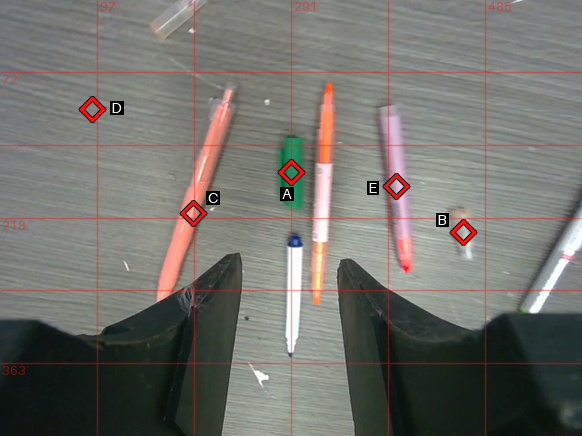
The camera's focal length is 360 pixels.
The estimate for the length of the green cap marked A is 4 centimeters.
